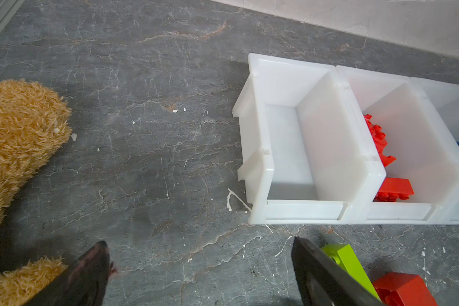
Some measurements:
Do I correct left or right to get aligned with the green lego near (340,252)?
right
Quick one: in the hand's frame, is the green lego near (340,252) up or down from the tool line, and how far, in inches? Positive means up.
-3.9
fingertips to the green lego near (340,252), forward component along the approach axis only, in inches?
2.9
